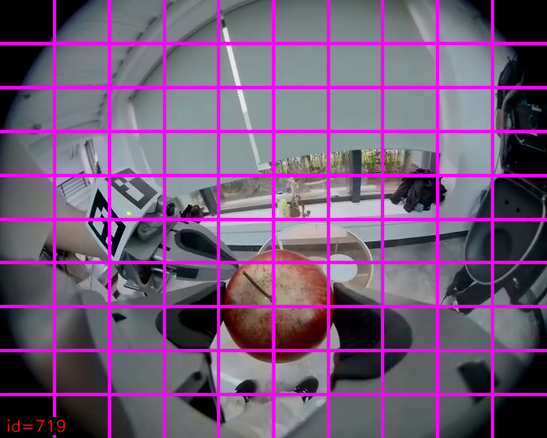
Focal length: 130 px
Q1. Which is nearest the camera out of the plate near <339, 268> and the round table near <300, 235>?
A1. The plate.

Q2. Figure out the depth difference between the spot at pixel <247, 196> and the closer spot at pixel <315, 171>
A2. Roughly 12.4 inches.

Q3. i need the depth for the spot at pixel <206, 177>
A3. Roughly 50.5 inches.

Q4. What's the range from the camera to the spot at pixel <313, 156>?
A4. Roughly 43.3 inches.

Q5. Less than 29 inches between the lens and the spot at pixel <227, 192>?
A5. No.

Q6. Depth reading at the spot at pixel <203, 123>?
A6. Roughly 38.2 inches.

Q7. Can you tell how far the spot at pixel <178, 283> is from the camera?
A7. Roughly 49.7 inches.

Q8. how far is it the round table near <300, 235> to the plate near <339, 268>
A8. Roughly 14.3 inches.

